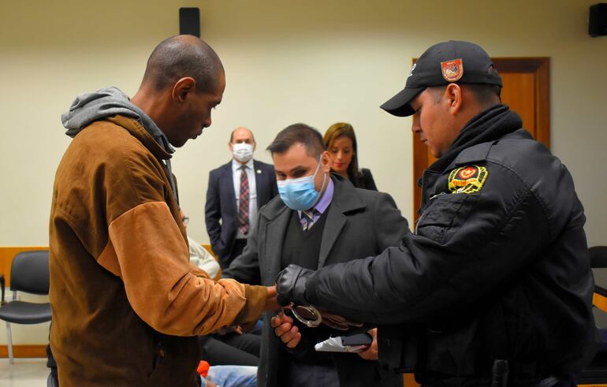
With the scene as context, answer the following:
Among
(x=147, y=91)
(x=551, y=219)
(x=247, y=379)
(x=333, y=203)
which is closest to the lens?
(x=551, y=219)

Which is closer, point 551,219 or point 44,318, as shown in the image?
point 551,219

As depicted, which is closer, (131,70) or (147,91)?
(147,91)

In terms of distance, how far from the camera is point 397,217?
2223mm

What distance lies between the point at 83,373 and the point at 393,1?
4.80 metres

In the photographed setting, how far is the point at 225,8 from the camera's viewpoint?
539cm

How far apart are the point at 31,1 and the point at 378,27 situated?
3.24 m

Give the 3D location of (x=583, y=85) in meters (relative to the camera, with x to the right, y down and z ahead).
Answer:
(2.66, -1.02, 5.51)

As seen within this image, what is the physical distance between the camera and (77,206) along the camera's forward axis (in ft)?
4.37

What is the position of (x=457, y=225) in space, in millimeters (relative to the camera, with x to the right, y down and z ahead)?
(343, 72, 1293)

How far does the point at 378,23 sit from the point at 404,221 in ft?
11.9

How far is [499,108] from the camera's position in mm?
1450

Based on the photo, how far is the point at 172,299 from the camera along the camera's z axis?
1.32m

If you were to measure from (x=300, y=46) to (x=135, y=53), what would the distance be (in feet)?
5.05

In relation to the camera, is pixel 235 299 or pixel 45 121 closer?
pixel 235 299

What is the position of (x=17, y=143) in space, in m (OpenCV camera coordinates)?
(-2.70, -0.48, 5.50)

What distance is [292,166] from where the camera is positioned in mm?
2369

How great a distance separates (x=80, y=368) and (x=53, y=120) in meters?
4.62

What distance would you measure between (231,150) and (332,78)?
1181mm

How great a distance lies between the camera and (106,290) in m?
1.36

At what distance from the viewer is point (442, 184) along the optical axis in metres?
1.40

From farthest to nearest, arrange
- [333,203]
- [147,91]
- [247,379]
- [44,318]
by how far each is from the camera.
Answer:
[44,318], [247,379], [333,203], [147,91]

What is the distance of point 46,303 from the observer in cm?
517
